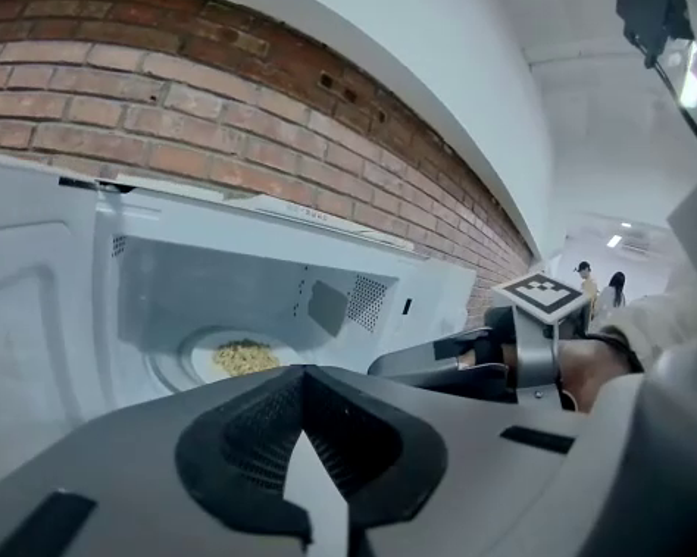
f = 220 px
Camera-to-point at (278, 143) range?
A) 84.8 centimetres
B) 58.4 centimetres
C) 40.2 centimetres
C)

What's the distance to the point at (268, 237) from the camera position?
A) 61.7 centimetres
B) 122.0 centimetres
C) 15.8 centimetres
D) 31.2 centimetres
C)

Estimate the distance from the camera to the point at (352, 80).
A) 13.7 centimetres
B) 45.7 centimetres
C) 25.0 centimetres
B)

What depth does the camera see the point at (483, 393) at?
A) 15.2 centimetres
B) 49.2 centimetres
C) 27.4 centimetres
A)

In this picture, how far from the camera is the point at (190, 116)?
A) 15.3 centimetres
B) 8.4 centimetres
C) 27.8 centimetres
C)

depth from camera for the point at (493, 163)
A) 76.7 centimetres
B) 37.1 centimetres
A)

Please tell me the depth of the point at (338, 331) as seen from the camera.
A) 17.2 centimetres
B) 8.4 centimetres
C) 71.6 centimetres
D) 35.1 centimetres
D)

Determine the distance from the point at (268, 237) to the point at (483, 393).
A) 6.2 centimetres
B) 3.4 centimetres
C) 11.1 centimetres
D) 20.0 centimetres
D)

